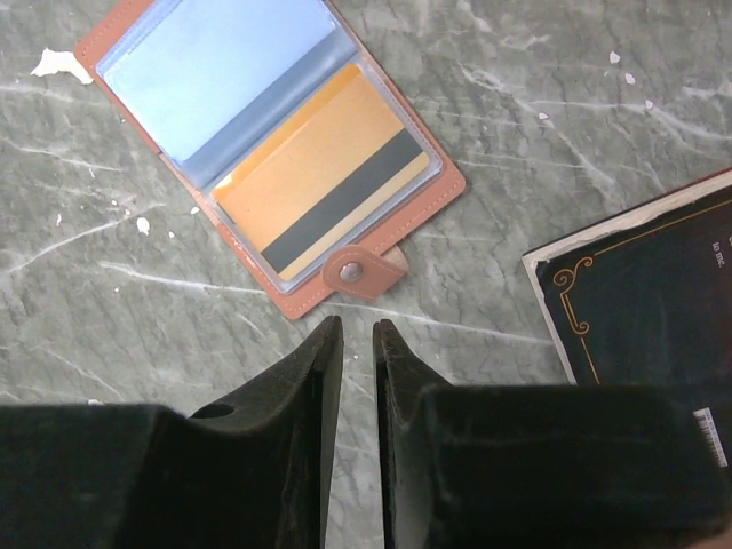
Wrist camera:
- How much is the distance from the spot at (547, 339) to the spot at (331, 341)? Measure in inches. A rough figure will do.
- 5 in.
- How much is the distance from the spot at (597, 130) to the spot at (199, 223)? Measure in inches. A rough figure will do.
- 7 in.
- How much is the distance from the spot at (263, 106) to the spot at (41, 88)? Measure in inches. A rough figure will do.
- 5 in.
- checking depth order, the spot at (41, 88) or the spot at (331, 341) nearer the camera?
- The spot at (331, 341).
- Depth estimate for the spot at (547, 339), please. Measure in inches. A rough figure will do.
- 8 in.
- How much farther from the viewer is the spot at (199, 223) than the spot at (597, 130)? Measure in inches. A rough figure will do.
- 1 in.
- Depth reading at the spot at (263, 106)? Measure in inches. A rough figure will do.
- 8 in.
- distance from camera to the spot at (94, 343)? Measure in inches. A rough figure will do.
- 9 in.
